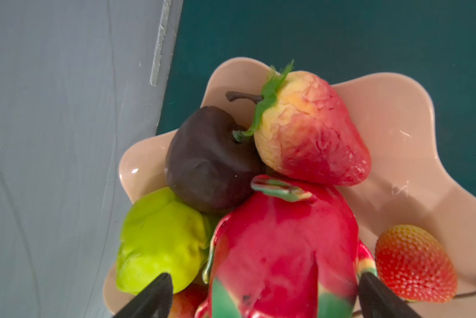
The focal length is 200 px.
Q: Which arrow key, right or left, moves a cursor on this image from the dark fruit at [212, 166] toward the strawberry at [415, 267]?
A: Right
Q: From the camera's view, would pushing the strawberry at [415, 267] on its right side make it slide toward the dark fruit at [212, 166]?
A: Yes
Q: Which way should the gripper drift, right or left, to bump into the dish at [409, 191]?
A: Right
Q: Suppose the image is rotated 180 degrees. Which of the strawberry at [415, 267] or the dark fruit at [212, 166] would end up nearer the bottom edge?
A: The dark fruit
